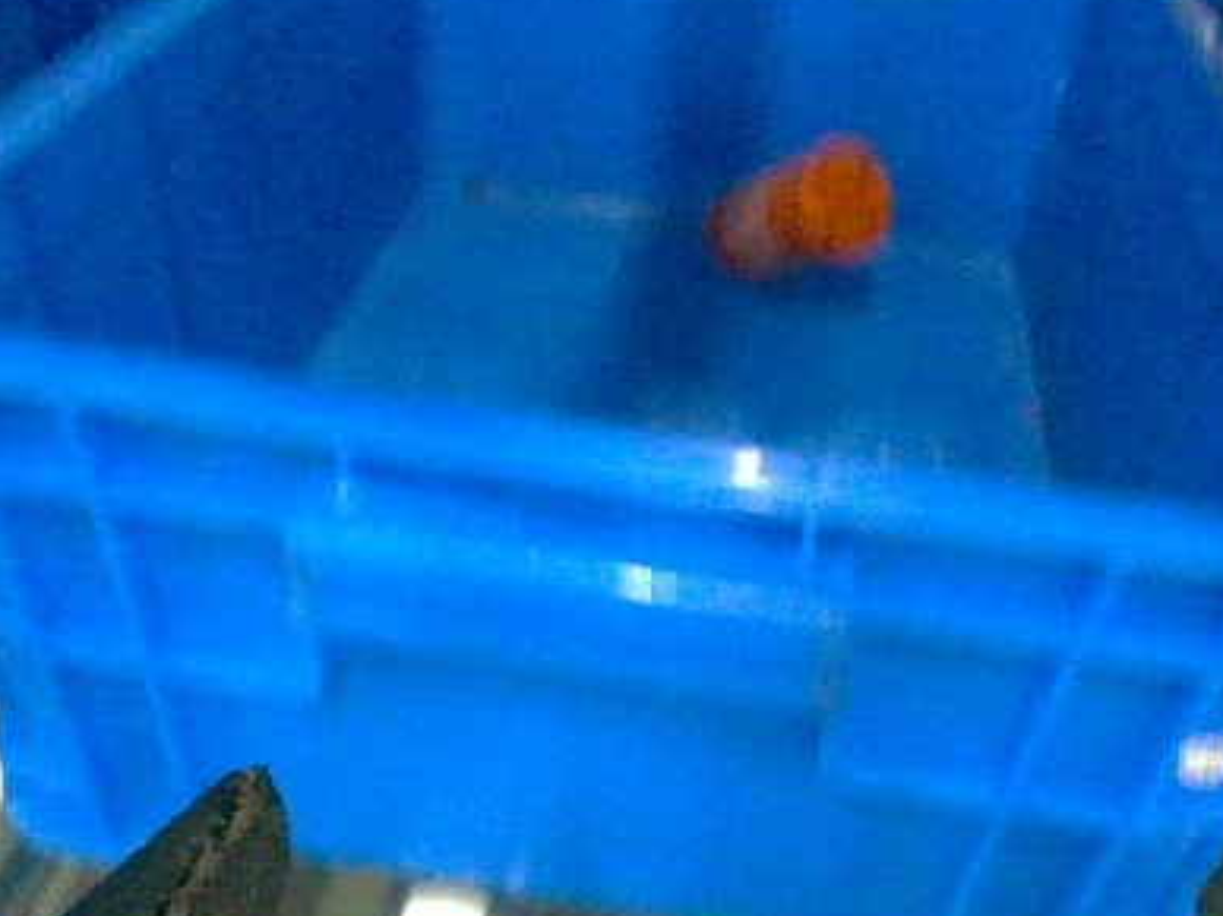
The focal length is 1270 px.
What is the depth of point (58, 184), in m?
0.31
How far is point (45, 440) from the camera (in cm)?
24.0
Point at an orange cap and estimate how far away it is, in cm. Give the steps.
Pixel: (807, 210)
Endpoints: (724, 266), (888, 177)
Span in the image = √((888 - 724)² + (266 - 177)²) = 187 px
True span ≈ 8.5 cm
Distance = focal length · true span / span in the image = 1270 · 8.5 / 187 = 57.7 cm
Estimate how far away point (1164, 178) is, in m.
0.40
